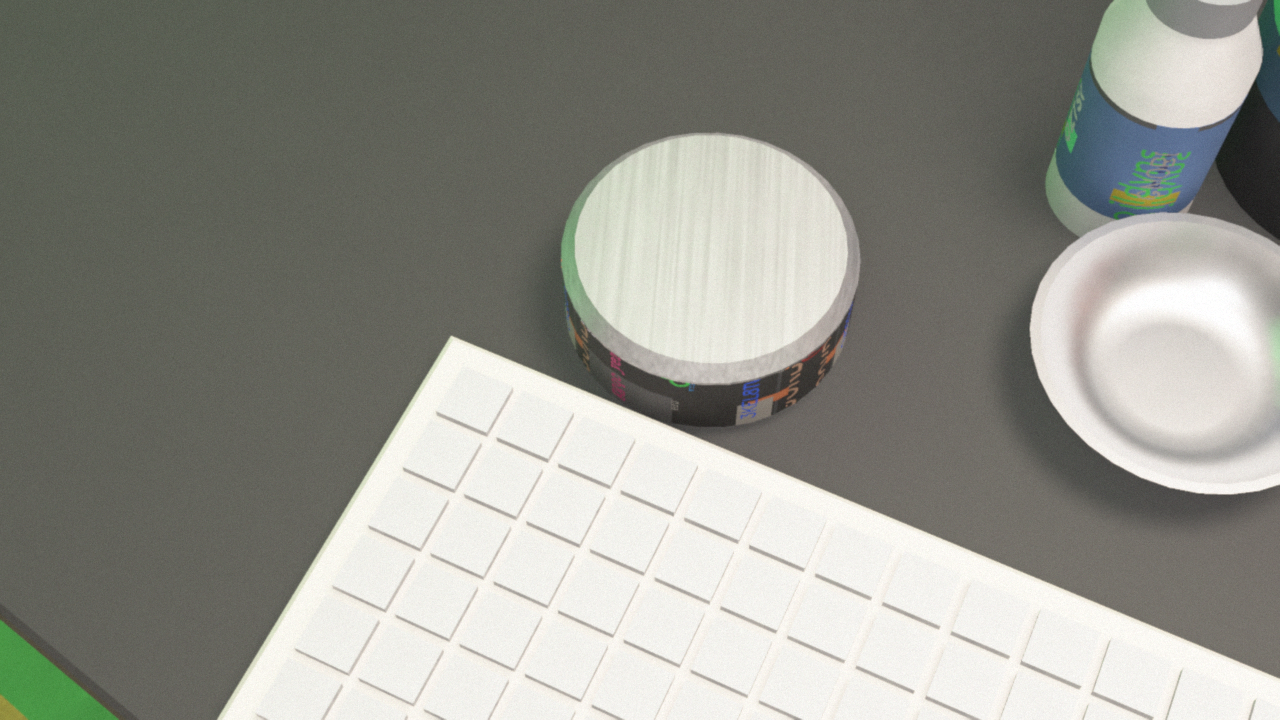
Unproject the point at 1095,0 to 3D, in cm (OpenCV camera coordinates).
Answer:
(15.4, -12.1, 54.9)

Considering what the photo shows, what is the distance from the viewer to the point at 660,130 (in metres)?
0.522

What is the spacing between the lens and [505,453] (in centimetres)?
44.6

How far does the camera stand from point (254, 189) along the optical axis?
51.1 centimetres

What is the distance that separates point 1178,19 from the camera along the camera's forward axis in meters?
0.423

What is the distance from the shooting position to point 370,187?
51.1 centimetres

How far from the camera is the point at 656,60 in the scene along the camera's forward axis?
1.760 ft

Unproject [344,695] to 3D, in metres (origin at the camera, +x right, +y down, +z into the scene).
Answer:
(-0.076, 0.086, 0.416)

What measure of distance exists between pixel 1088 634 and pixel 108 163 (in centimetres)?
32.9

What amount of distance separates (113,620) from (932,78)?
303 mm

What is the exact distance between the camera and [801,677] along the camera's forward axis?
0.415 metres

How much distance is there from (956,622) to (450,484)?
13.9cm

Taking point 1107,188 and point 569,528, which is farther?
point 1107,188

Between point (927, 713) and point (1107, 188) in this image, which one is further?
point (1107, 188)

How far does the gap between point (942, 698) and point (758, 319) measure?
0.367 feet

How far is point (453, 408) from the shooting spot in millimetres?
453

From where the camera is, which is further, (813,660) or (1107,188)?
(1107,188)
